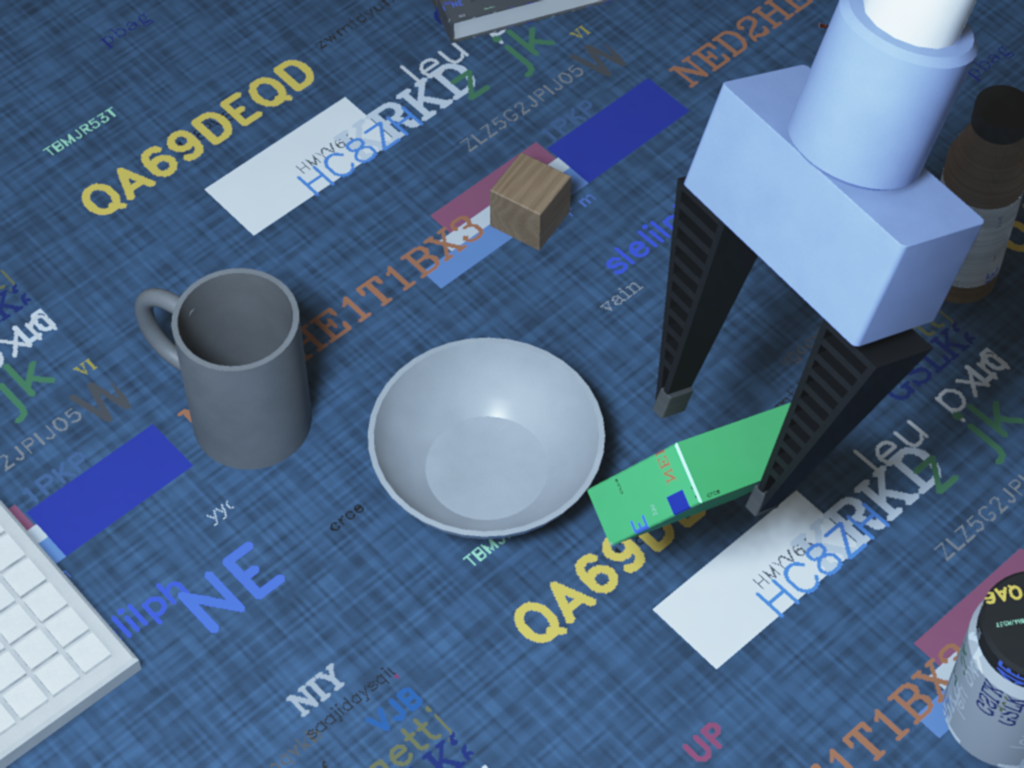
The block at x=530, y=201 and the point at x=85, y=287 are 258 millimetres apart.
Between the mug at x=236, y=333 and the box at x=687, y=477, the one that comes first in depth is the box.
The scene depth at the block at x=530, y=201 is 1250 millimetres.
In terms of distance to the camera, between the point at x=406, y=576 and the point at x=656, y=77 the larger belongs to the point at x=656, y=77.
From the lens, the bottle at x=988, y=184 is about 1168 millimetres away.
The point at x=1008, y=145 is at a depth of 1154 millimetres.
